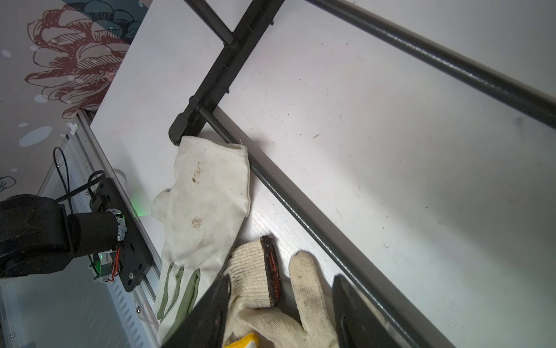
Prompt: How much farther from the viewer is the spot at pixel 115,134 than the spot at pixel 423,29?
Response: The spot at pixel 115,134 sits 20.0cm further back.

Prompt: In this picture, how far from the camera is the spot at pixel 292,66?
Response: Roughly 24.5cm.

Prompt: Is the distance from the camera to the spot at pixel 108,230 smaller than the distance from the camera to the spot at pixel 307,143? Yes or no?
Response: no

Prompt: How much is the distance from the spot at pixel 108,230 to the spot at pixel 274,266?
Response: The distance is about 28.5cm.

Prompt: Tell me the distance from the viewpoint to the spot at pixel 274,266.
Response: Estimated at 21.9cm.

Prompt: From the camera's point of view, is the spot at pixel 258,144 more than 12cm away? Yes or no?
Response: yes

